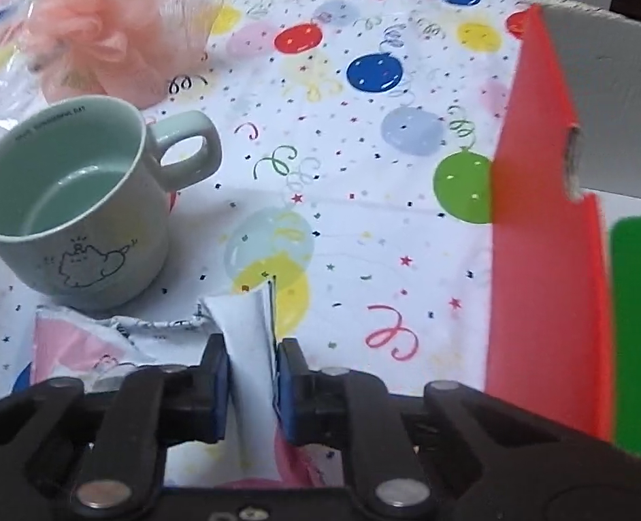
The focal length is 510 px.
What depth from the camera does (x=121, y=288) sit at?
203 mm

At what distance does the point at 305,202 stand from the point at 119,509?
0.692 ft

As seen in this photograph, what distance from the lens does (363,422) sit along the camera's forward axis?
87 millimetres

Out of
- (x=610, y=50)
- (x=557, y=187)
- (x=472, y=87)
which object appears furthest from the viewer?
(x=472, y=87)

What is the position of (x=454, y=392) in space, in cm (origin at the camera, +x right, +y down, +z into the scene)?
(2.8, 2.7, 10.0)

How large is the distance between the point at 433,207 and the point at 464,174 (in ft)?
0.10

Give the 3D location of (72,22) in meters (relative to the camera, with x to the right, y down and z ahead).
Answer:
(-0.143, -0.140, 0.249)

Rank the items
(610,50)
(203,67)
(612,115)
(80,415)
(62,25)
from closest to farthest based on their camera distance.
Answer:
1. (80,415)
2. (610,50)
3. (612,115)
4. (62,25)
5. (203,67)

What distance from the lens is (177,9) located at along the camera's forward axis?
0.922 ft

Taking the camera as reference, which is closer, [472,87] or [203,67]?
[472,87]

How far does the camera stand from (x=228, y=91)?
1.028ft

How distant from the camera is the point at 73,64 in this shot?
0.914 ft

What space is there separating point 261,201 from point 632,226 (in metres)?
0.18

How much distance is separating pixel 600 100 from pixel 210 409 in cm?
21.6

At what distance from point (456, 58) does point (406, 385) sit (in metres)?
0.23

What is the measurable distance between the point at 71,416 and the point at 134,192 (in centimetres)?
11.4

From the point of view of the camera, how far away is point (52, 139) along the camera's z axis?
8.41 inches

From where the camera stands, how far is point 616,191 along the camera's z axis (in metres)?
0.25

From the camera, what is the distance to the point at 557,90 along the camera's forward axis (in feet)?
0.48

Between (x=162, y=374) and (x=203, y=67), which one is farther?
(x=203, y=67)

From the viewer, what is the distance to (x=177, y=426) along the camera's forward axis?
99 millimetres

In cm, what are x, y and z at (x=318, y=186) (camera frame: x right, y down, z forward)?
(-0.1, -3.9, 26.3)

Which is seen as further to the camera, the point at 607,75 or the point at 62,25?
the point at 62,25
